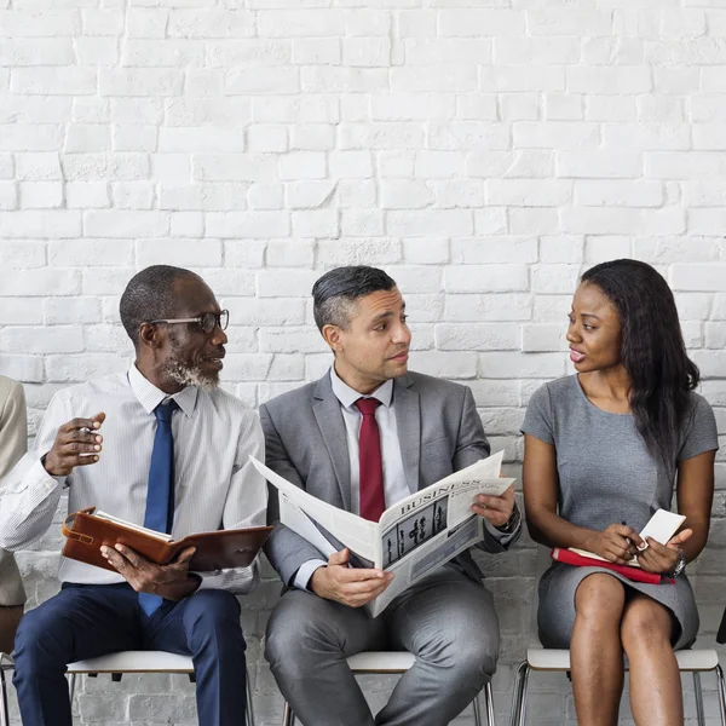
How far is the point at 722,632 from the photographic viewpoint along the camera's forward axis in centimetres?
271

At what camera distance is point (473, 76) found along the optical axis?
310 cm

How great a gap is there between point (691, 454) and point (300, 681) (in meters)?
1.17

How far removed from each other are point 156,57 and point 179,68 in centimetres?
7

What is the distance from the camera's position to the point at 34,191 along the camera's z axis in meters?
3.08

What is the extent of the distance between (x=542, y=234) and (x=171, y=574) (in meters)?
1.46

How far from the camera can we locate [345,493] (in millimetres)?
2773

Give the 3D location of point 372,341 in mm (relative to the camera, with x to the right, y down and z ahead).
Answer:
(24, -55, 2783)

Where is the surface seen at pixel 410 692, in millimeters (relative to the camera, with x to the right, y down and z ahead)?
(110, 758, 2455)

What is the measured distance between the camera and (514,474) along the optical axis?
3.16m

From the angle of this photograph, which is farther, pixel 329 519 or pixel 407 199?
pixel 407 199

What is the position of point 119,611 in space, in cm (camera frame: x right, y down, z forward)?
(-58, 59, 254)

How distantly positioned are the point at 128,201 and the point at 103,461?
830mm

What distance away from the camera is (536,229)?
122 inches

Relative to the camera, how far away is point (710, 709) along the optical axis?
126 inches

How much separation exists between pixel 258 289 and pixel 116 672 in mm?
1153

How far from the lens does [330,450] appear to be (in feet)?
9.12

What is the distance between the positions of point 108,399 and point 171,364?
0.19 meters

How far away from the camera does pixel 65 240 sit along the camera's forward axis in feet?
10.1

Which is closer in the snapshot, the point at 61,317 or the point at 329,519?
the point at 329,519
